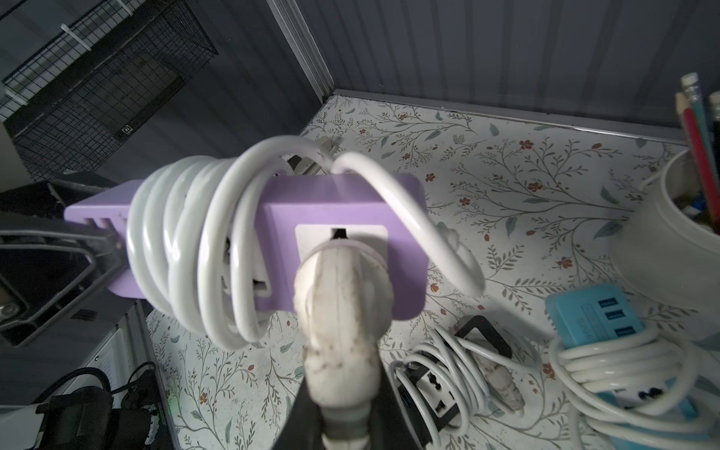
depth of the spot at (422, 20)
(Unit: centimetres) Depth: 43.5 centimetres.
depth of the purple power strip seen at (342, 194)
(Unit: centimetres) Depth: 8.7 centimetres.
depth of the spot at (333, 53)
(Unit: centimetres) Depth: 64.9 centimetres.
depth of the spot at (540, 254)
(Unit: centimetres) Depth: 30.8 centimetres.
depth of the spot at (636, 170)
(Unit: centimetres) Depth: 30.7 centimetres.
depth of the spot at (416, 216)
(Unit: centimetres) Depth: 7.1 centimetres.
